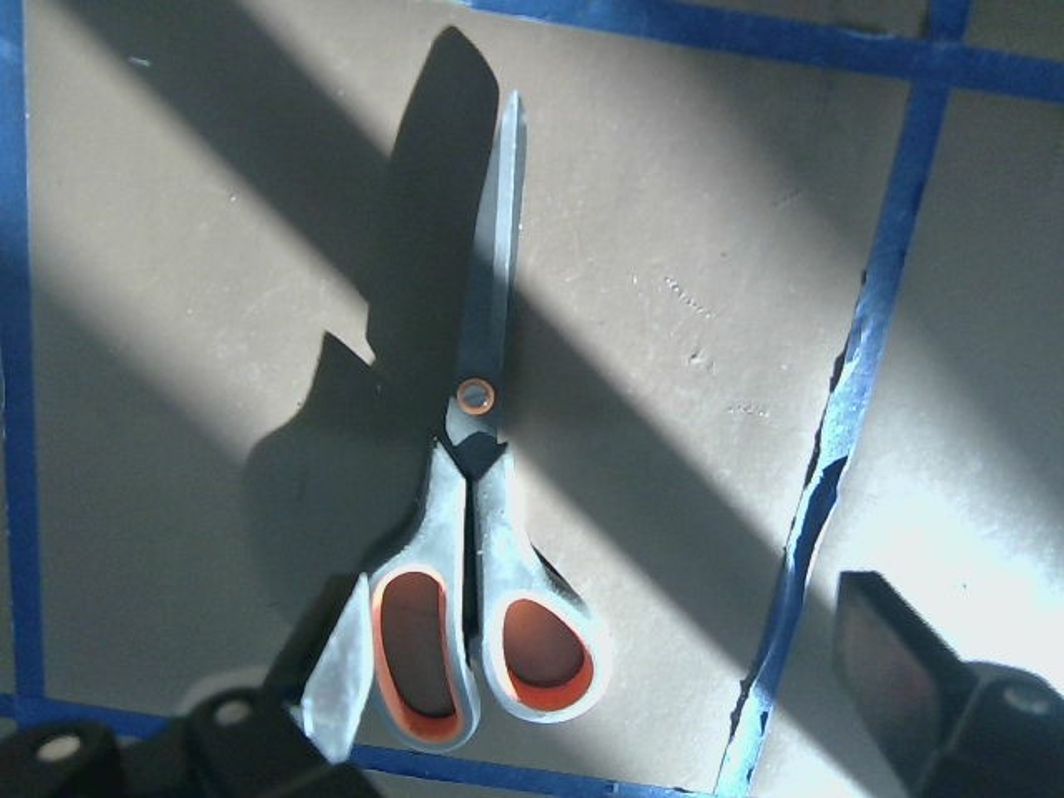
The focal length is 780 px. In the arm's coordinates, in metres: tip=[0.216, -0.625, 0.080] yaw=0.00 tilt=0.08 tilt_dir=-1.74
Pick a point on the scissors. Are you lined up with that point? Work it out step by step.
Scissors: at (467, 582)
Where the gripper would land: (592, 457)
Error right in the image ~ -0.038 m
Error up in the image ~ -0.037 m
Image right, in the arm's axes = (cos(yaw), sin(yaw)) = (cos(0.00), sin(0.00)) = (1.000, 0.000)
Image up, in the arm's axes = (-sin(yaw), cos(yaw)) = (0.000, 1.000)
Move = error right * image right + error up * image up = -0.038 * (1.000, 0.000) + (-0.037) * (0.000, 1.000) = (-0.038, -0.037) m
Goal = tip + move = (0.216, -0.625) + (-0.038, -0.037) = (0.178, -0.662) m
Distance to move = sqrt((-0.038)**2 + (-0.037)**2) = 0.053 m
Lined up (within 0.02 m)? 0.053 >= 0.02, so no
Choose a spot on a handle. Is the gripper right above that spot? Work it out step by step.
Handle: at (544, 644)
Where the gripper would land: (592, 457)
Error right in the image ~ -0.015 m
Error up in the image ~ -0.060 m
Image right, in the arm's axes = (cos(yaw), sin(yaw)) = (cos(0.00), sin(0.00)) = (1.000, 0.000)
Image up, in the arm's axes = (-sin(yaw), cos(yaw)) = (0.000, 1.000)
Move = error right * image right + error up * image up = -0.015 * (1.000, 0.000) + (-0.060) * (0.000, 1.000) = (-0.015, -0.060) m
Goal = tip + move = (0.216, -0.625) + (-0.015, -0.060) = (0.201, -0.685) m
Distance to move = sqrt((-0.015)**2 + (-0.060)**2) = 0.062 m
Lined up (within 0.02 m)? 0.062 >= 0.02, so no
